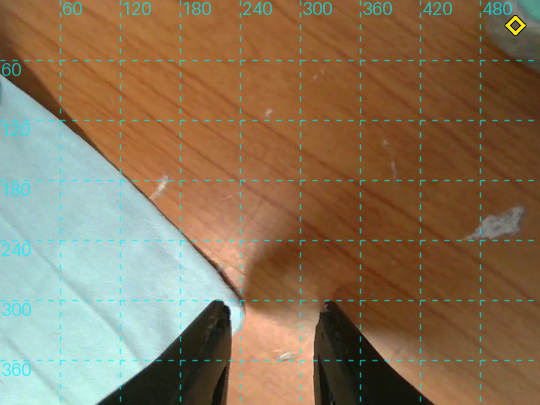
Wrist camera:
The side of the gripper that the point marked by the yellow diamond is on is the right.
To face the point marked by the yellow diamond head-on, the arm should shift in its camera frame up.
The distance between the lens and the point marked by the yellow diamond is six centimetres.
